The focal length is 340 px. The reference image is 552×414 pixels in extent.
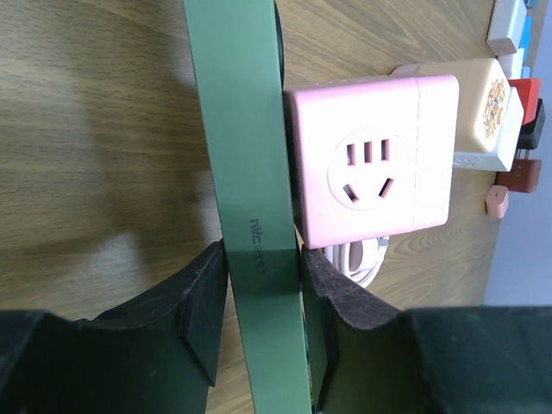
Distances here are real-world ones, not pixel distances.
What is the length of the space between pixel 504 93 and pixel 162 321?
28.7 cm

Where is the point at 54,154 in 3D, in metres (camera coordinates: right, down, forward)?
(-0.091, -0.023, 0.136)

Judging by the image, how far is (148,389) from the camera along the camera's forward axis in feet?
0.204

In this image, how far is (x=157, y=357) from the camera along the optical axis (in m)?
0.061

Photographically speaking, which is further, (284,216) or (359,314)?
(284,216)

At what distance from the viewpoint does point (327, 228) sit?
126mm

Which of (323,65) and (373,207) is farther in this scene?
(323,65)

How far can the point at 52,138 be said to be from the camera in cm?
13.4

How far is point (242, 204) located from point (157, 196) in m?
0.067

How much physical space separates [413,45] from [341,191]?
0.876 feet

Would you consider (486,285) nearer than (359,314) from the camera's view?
No

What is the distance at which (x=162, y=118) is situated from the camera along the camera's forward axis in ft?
0.537

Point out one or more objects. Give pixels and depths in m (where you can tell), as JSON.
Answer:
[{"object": "pink cube socket", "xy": [371, 172], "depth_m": 0.121}, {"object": "green power strip", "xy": [260, 216], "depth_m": 0.125}, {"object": "coiled white cable", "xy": [361, 260]}]

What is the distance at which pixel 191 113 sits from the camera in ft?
0.568

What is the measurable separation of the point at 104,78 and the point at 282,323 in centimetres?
12.9

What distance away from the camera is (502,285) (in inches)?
29.04

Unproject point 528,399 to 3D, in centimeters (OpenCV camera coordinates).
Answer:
(2.1, 1.6, 2.8)

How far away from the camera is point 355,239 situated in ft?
0.429
